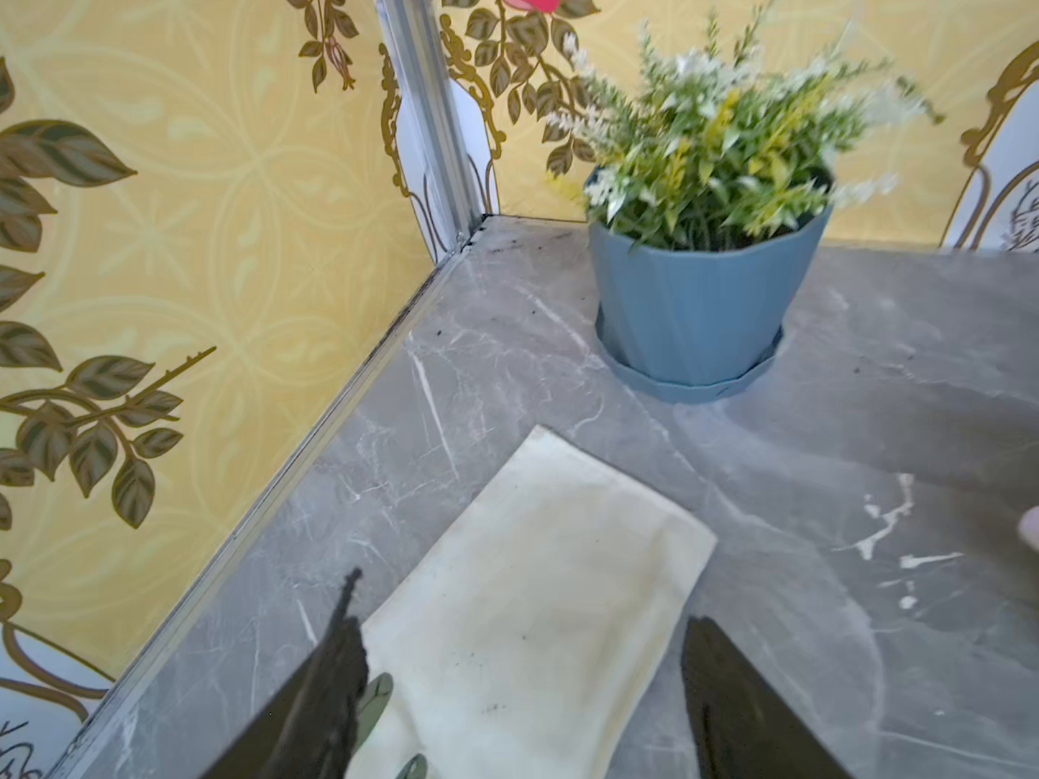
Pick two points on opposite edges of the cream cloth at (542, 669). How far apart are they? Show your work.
True size ≈ 13.4 cm
Edges: (390, 597), (631, 712)
Size in the image = √((631 - 390)² + (712 - 597)²) = 267 px
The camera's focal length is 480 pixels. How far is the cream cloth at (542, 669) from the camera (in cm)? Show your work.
Depth = focal length × true size / size in the image = 480 × 13.4 / 267 = 24.1 cm
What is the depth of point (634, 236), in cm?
25.8
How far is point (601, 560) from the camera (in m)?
0.263
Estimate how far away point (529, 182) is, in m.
0.535
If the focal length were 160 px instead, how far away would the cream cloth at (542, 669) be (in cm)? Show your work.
Depth = focal length × true size / size in the image = 160 × 13.4 / 267 = 8.0 cm
